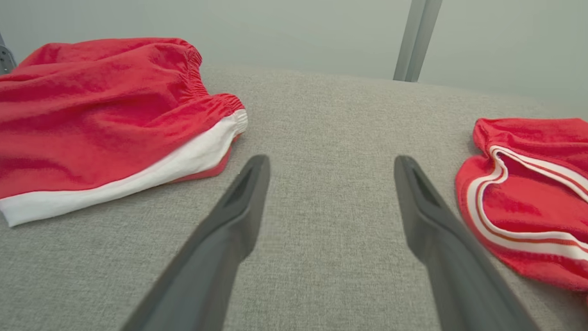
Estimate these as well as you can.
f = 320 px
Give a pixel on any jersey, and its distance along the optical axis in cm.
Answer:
(584, 217), 19.9 centimeters
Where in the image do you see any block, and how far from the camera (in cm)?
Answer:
not found
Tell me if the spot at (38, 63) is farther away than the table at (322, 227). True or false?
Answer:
true
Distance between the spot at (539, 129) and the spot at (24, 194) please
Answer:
40.9 centimeters
